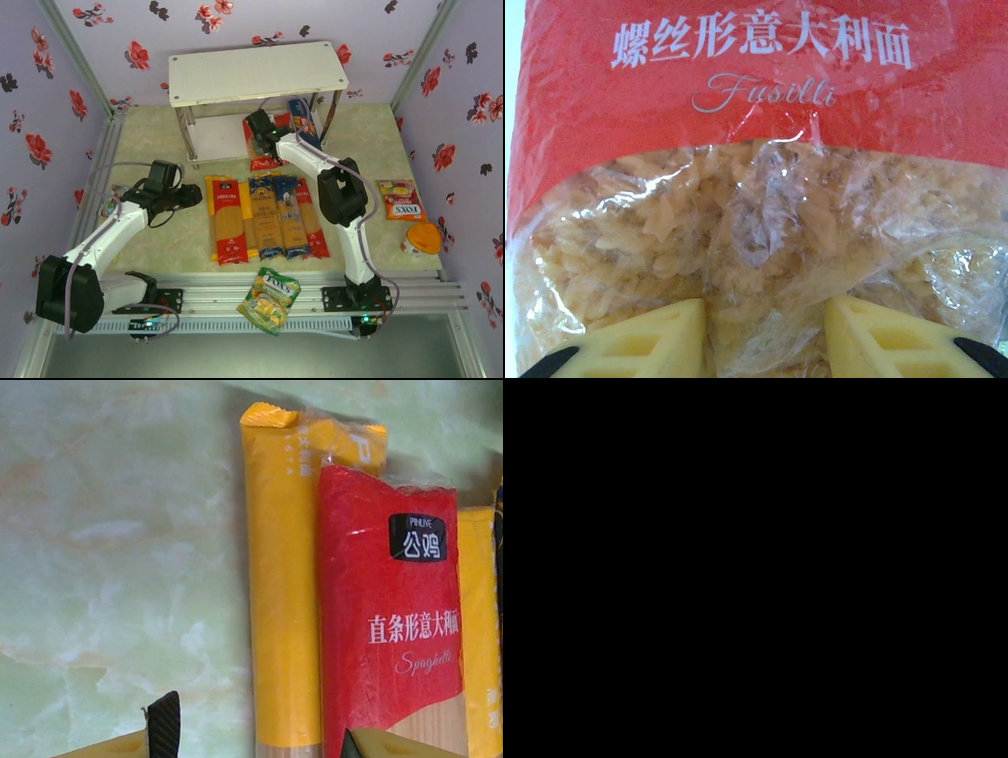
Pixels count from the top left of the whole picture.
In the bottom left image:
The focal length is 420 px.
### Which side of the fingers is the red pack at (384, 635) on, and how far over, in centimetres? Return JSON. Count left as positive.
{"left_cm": -5.1}

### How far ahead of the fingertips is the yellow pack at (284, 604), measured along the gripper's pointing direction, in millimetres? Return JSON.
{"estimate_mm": 90}

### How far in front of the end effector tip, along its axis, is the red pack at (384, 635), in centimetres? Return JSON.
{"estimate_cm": 7.4}

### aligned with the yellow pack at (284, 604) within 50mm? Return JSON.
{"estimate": true}

